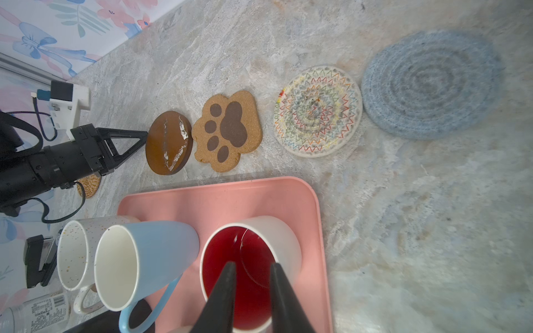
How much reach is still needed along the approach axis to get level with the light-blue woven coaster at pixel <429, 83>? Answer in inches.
Roughly 5.5 inches.

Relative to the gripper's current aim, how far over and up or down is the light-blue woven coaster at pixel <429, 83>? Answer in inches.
6.8 inches to the right, then 2.9 inches up.

